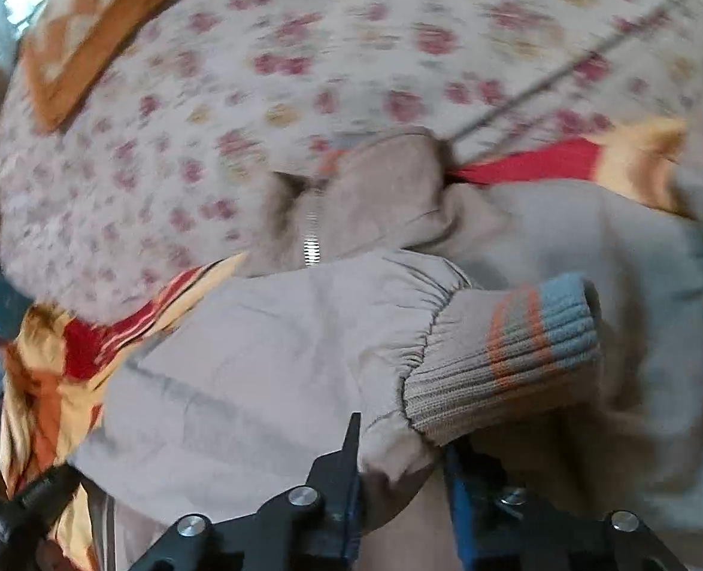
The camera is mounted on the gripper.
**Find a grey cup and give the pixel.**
I don't see any grey cup in this image.

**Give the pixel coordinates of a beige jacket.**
(288, 368)

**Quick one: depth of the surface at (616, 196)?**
approx. 16.6 cm

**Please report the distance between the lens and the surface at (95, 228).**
approx. 45.0 cm

